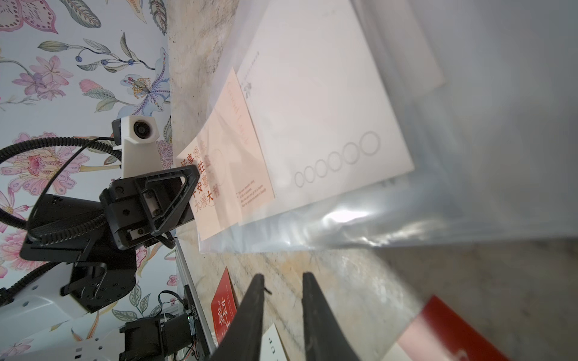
Would it be correct to say the red card at 223,309 sits farther from the lens than the white card at 332,142? yes
If a ripple spread out evenly in all directions from the camera, which object would it pass second, the red card at 223,309 or the white card at 332,142? the red card
If the photo is rotated 180 degrees, on which side of the red card at 223,309 does the white card at 332,142 appear, left or right? left
